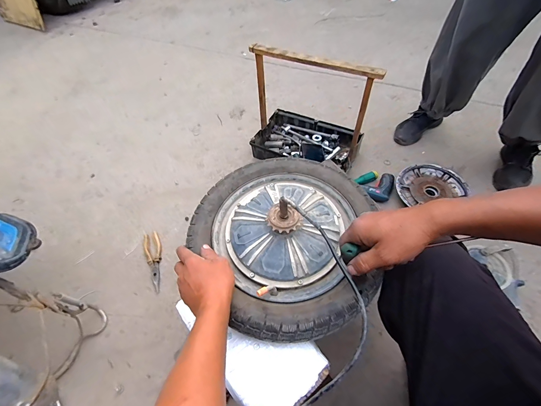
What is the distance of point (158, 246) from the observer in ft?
2.84

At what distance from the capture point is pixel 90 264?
0.84 m

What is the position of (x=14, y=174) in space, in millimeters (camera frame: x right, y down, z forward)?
(-1001, -110, 1080)

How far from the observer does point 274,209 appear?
487mm

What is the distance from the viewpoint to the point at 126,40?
1.63 meters

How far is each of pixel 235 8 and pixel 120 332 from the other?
6.243 ft

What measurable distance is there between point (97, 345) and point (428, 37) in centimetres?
175.8

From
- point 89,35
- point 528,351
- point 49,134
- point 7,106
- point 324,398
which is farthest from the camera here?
point 89,35

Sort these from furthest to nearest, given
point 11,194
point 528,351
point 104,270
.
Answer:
point 11,194
point 104,270
point 528,351

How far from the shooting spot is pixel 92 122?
4.024 ft

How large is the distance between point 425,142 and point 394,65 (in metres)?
0.55

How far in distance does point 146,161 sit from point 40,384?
80.1 cm

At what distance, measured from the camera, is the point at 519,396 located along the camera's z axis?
33.4cm

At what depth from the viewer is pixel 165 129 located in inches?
46.53

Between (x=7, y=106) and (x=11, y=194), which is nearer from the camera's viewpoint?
(x=11, y=194)

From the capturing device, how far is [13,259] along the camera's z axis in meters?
0.48

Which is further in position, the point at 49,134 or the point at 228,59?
the point at 228,59

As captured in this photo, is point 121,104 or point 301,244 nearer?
point 301,244

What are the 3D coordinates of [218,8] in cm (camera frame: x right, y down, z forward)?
(-32.7, -121.8, 173.1)

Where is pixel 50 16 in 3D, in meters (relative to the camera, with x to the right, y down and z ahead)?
(-1.471, -1.251, 1.848)

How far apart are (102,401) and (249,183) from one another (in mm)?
622

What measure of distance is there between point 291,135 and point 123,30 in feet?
4.61

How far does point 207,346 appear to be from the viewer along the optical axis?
316 mm
